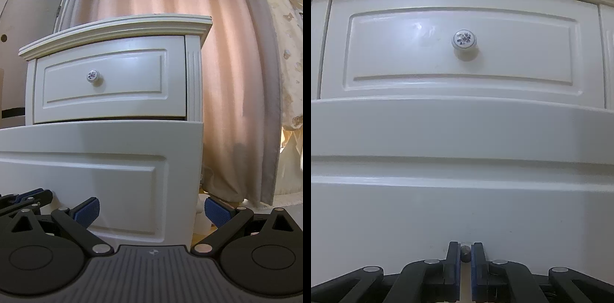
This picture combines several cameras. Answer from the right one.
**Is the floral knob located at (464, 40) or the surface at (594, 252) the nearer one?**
The surface at (594, 252).

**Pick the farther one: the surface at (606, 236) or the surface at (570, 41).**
The surface at (570, 41).

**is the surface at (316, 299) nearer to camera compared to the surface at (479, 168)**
Yes.

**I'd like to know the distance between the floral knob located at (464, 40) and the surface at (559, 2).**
15.8 centimetres.

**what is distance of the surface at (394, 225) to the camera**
14.9 centimetres.

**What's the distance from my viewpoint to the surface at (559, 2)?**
34.9 centimetres.

